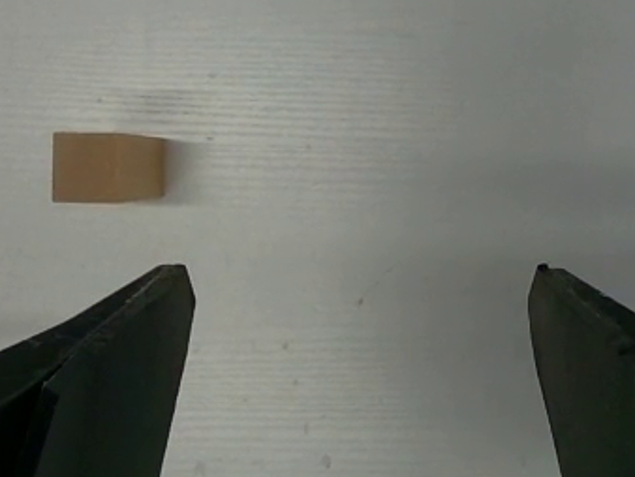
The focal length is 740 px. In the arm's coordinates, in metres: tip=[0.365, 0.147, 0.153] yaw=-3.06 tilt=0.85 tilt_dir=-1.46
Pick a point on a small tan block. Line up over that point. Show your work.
Small tan block: pixel (111, 166)
Going straight down, the gripper lands at: (376, 227)
Gap right in the picture ≈ -0.090 m
Gap up in the picture ≈ 0.025 m
Picture right, in the arm's axes = (cos(yaw), sin(yaw)) = (cos(-3.06), sin(-3.06)) = (-0.997, -0.082)
Picture up, in the arm's axes = (-sin(yaw), cos(yaw)) = (0.082, -0.997)
Move = gap right · picture right + gap up · picture up = -0.090 · (-0.997, -0.082) + 0.025 · (0.082, -0.997) = (0.092, -0.018) m
Target = tip + move = (0.365, 0.147) + (0.092, -0.018) = (0.457, 0.129) m
Distance to move = √(0.092² + (-0.018)²) = 0.094 m
Lined up before the move (within 0.02 m)? 0.094 ≥ 0.02, so no
